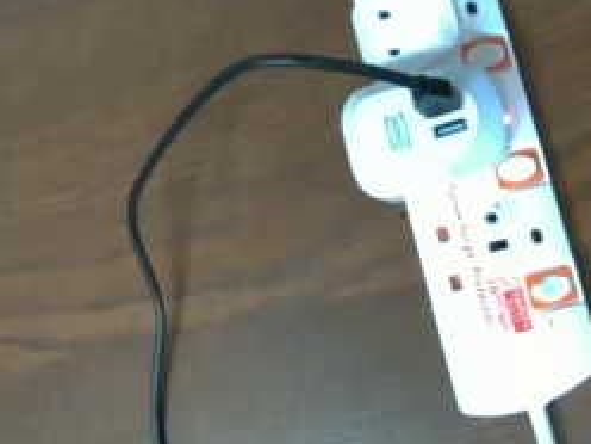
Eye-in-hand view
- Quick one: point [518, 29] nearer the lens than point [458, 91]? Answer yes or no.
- No
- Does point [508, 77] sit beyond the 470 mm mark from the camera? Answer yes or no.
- No
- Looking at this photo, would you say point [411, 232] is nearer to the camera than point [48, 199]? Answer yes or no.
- Yes
